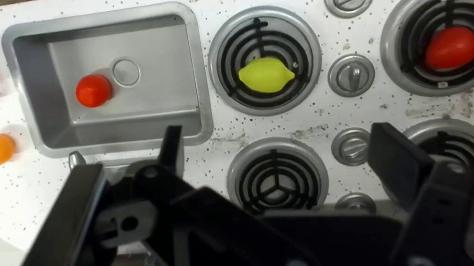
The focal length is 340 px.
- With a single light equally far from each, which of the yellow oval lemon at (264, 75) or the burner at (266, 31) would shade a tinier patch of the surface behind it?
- The yellow oval lemon
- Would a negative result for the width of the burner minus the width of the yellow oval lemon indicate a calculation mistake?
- Yes
